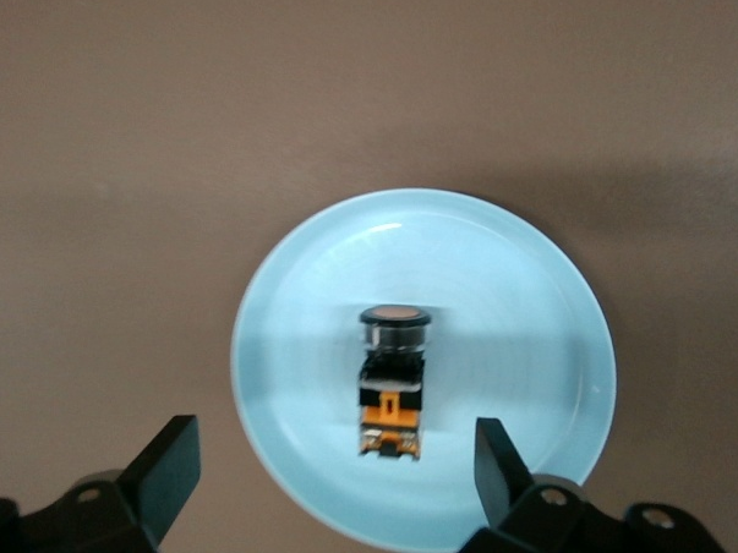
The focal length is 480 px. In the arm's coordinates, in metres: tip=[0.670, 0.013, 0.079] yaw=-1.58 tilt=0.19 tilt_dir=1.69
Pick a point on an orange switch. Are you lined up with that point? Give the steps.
Orange switch: at (393, 383)
Spot straight below the gripper: (363, 390)
Error right in the picture ≈ 0.013 m
Error up in the picture ≈ 0.003 m
Picture right, in the arm's axes = (cos(yaw), sin(yaw)) = (cos(-1.58), sin(-1.58)) = (-0.009, -1.000)
Picture up, in the arm's axes = (-sin(yaw), cos(yaw)) = (1.000, -0.009)
Move = error right * picture right + error up * picture up = 0.013 * (-0.009, -1.000) + 0.003 * (1.000, -0.009) = (0.003, -0.013) m
New position = tip + move = (0.670, 0.013) + (0.003, -0.013) = (0.673, 0.000) m
Length of the move = sqrt(0.003^2 + (-0.013)^2) = 0.013 m
Lined up (within 0.02 m)? 0.013 < 0.02, so yes
